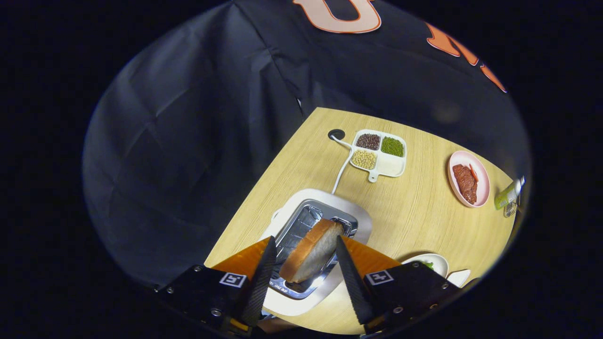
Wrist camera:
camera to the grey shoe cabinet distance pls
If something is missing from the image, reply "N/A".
N/A
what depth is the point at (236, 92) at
It's about 0.557 m away.
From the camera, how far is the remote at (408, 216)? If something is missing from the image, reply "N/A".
N/A
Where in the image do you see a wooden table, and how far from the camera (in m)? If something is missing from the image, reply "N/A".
(415, 211), 0.291 m
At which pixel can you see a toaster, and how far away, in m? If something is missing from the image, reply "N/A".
(350, 221), 0.176 m
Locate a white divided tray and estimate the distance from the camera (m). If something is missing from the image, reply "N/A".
(388, 165), 0.358 m
